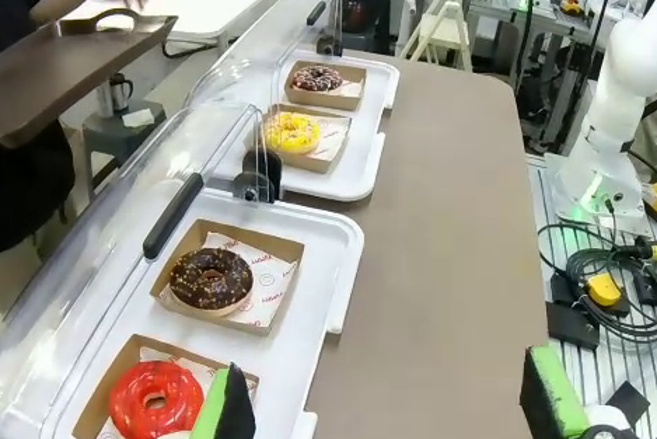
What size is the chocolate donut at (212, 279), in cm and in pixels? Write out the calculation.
Real size ~ 9.0 cm
Opposite edges: (174, 266), (250, 292)
Size in pixels = sqrt((250 - 174)**2 + (292 - 266)**2) = 80 px
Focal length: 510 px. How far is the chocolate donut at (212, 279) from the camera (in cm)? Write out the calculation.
Depth = focal length * real size / size in pixels = 510 * 9.0 / 80 = 57.4 cm
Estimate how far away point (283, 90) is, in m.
0.92
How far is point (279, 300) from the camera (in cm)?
56.0
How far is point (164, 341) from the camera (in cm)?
50.5
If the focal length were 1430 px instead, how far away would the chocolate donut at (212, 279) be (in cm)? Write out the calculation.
Depth = focal length * real size / size in pixels = 1430 * 9.0 / 80 = 160.9 cm
